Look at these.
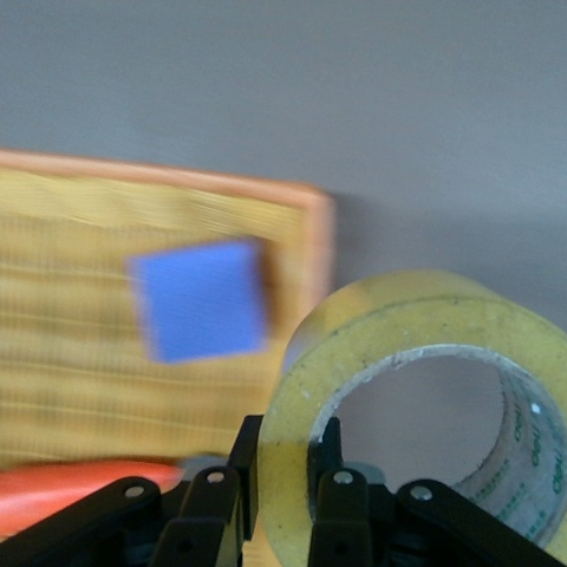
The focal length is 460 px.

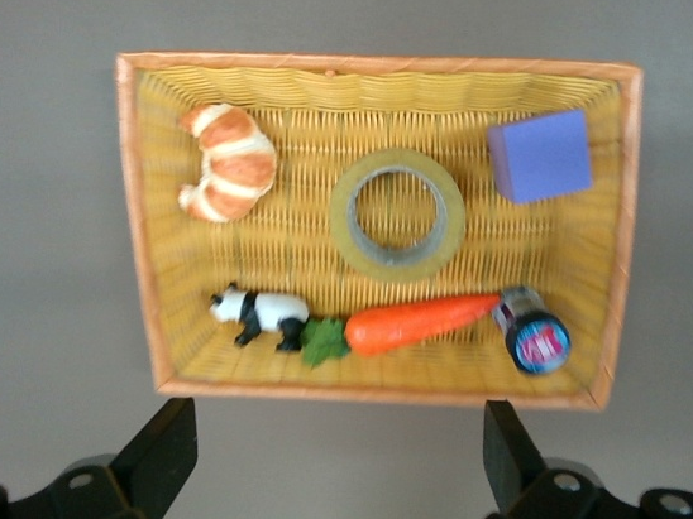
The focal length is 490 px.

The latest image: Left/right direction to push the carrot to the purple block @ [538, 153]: right.
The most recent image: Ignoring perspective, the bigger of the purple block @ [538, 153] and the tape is the tape.
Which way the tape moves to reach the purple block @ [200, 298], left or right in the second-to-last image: left.
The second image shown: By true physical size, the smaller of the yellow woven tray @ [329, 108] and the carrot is the carrot.
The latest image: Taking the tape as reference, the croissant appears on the left side in the photo.
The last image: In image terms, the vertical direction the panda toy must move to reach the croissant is up.
